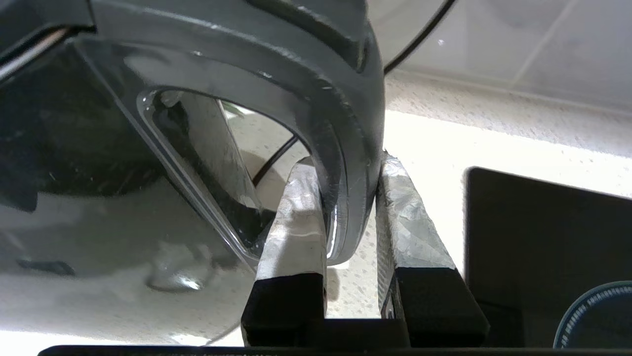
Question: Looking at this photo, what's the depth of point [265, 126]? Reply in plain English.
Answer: I'd say 0.330 m.

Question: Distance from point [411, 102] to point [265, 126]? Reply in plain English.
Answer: Roughly 0.155 m.

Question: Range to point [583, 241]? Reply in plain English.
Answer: Roughly 0.281 m.

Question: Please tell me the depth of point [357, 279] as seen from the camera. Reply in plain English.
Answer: Close to 0.265 m.

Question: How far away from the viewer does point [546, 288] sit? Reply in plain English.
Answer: Estimated at 0.263 m.

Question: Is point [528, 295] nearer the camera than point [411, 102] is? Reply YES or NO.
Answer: YES

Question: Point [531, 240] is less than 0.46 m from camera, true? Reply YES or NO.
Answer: YES

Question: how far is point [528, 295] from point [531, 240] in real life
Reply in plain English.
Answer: I get 0.049 m.

